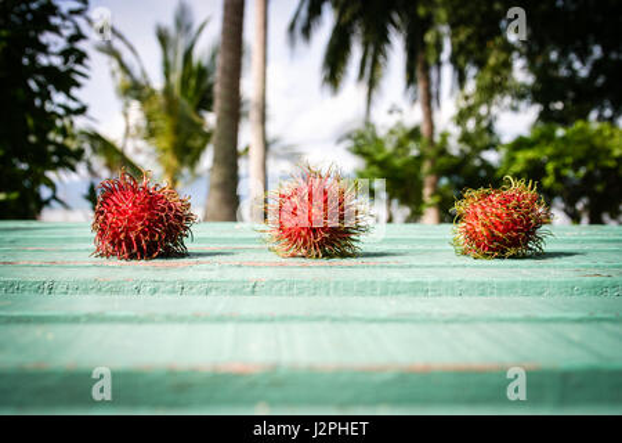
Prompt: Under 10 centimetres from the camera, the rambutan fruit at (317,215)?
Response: No.

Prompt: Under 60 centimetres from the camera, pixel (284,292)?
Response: Yes.

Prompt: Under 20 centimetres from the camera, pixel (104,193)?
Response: No.

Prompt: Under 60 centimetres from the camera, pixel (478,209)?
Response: Yes.

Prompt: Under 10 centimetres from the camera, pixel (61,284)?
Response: No.

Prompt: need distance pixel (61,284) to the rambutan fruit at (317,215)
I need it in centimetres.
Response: My estimate is 14.2 centimetres.

